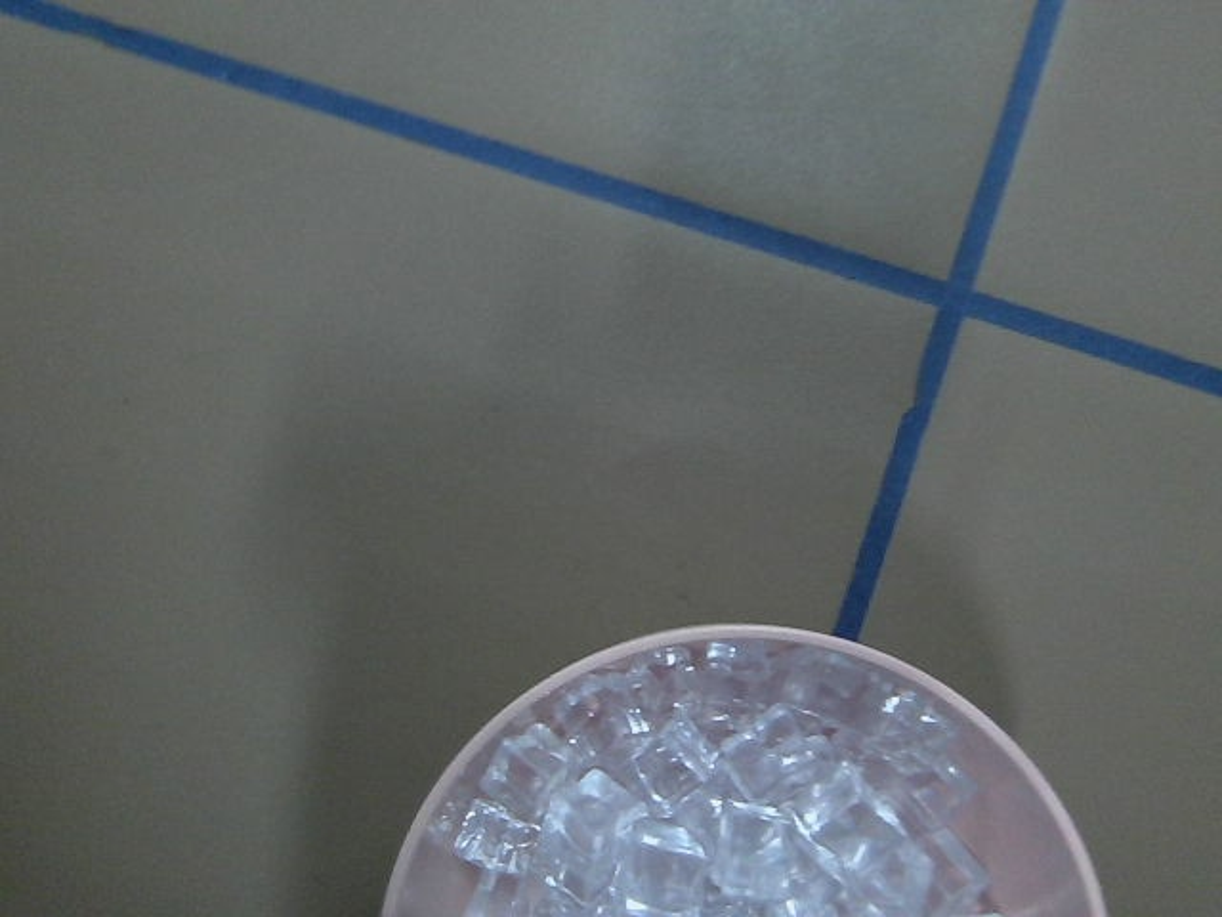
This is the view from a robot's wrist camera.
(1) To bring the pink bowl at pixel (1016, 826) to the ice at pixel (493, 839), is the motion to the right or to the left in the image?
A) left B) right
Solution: A
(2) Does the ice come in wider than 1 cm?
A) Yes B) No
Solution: A
